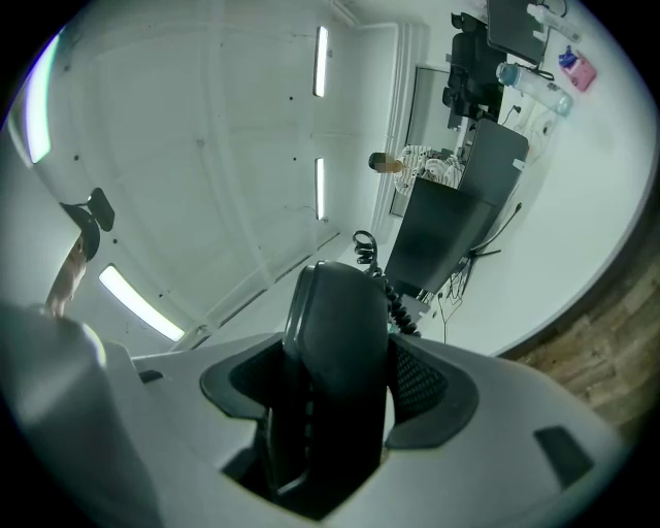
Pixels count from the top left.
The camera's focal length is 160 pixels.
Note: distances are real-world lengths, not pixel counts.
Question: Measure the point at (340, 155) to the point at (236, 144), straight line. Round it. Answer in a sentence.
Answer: The point at (236, 144) lies at a distance from the point at (340, 155) of about 254 cm.

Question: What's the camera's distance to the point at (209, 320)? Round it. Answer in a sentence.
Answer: From where the picture was taken, the point at (209, 320) is about 244 cm away.

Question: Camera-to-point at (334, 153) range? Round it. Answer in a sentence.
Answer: Relative to the camera, the point at (334, 153) sits at a depth of 327 cm.

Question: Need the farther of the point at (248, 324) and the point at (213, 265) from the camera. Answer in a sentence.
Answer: Looking at the point at (248, 324) and the point at (213, 265), the one further back is the point at (248, 324).

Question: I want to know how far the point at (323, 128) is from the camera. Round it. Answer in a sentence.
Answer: The z-distance from the camera to the point at (323, 128) is 258 cm.

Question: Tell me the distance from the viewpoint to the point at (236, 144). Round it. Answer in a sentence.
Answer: The photo places the point at (236, 144) at a depth of 166 cm.

